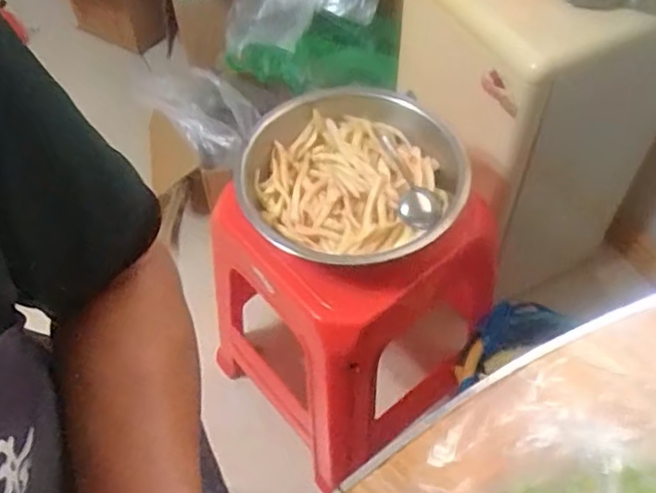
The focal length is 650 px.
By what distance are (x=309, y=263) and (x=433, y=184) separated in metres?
0.185

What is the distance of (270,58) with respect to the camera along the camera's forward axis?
1393mm

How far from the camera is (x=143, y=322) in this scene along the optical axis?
1.318 ft

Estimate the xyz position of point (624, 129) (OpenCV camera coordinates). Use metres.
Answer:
(0.561, -0.222, 1.234)

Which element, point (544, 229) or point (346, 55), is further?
point (544, 229)

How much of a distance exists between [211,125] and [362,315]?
637 mm

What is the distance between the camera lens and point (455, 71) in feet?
3.572

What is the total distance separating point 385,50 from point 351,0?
11.5 centimetres

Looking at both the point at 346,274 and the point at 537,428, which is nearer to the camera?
the point at 537,428

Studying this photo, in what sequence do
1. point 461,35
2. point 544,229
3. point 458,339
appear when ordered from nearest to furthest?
point 461,35
point 458,339
point 544,229

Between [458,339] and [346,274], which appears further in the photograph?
[458,339]

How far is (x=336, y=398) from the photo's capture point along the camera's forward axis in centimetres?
87.3

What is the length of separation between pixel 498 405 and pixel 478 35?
2.416 feet

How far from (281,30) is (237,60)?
12.5 centimetres

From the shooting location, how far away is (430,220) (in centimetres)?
76.3

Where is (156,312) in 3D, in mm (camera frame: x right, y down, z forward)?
(-108, 42, 410)

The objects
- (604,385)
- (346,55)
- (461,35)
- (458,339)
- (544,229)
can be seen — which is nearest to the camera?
(604,385)

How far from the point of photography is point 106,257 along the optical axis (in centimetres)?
39.9

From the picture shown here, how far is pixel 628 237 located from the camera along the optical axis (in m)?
1.431

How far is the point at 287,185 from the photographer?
83.6 centimetres

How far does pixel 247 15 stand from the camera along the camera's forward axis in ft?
4.184

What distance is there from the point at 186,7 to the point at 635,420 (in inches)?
47.30

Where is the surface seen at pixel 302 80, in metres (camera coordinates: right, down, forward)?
(-0.054, -0.351, 1.378)
